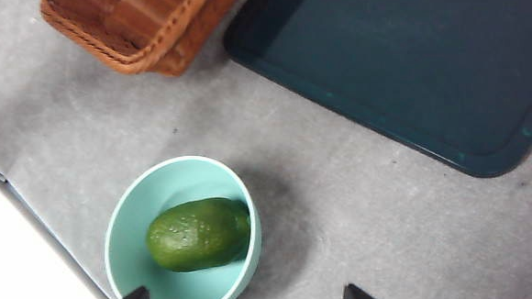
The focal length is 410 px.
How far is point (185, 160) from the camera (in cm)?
30.4
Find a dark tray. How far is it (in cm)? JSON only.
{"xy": [404, 63], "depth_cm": 31.7}
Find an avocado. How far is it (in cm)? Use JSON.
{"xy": [200, 234], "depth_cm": 28.8}
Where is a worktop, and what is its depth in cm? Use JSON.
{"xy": [376, 228], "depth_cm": 29.3}
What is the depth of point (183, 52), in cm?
38.3
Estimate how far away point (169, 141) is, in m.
0.388
